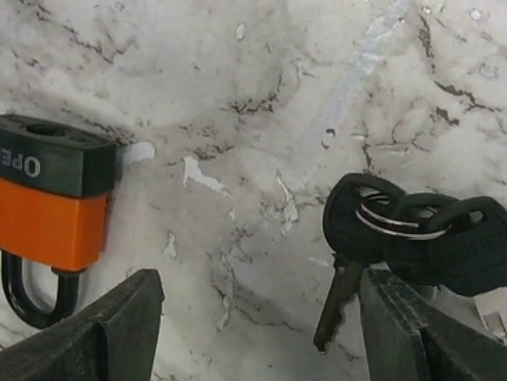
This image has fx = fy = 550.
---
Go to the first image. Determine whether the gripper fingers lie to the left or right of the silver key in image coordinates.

Left.

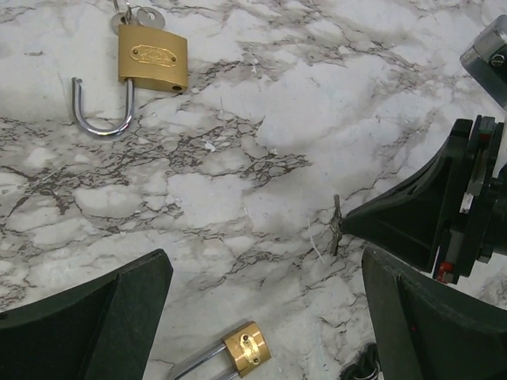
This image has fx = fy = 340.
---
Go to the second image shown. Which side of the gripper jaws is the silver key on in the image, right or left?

Left.

